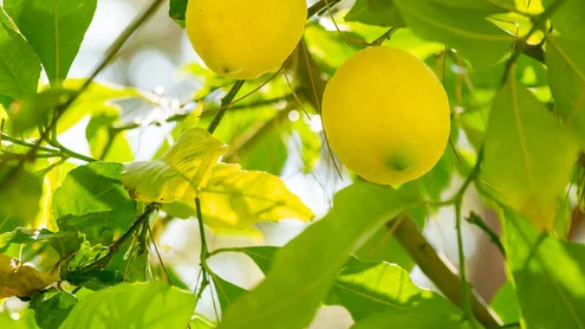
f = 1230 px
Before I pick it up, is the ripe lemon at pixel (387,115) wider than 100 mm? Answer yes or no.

no

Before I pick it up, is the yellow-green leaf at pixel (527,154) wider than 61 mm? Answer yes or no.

no

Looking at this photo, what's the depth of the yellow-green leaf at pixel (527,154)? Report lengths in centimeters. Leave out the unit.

54.2

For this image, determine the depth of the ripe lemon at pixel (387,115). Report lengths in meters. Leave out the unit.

0.598

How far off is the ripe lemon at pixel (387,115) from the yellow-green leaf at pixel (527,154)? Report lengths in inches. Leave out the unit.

3.2

